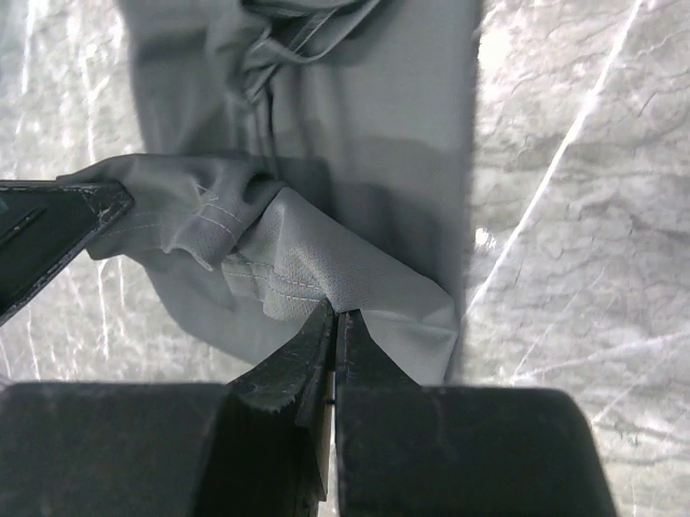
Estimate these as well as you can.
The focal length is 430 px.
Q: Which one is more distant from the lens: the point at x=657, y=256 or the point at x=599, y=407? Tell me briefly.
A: The point at x=599, y=407, by depth.
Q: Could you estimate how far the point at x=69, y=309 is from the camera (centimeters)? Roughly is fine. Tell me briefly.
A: Close to 42 centimetres.
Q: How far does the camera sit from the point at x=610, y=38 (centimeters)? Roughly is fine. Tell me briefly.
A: Around 15 centimetres.
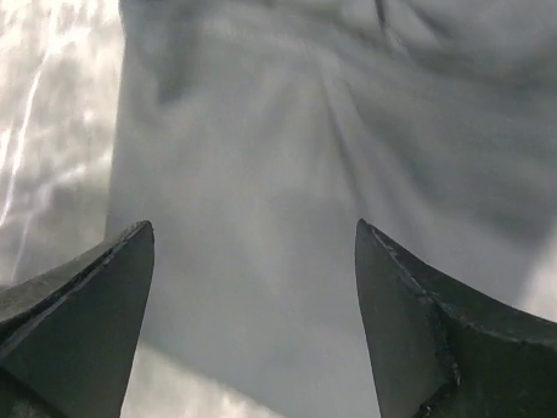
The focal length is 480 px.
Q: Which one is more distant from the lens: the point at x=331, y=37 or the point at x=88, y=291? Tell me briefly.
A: The point at x=331, y=37, by depth.
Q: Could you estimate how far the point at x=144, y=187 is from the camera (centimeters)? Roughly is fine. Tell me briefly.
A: Close to 27 centimetres.
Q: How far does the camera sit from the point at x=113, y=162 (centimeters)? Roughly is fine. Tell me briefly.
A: Around 27 centimetres.
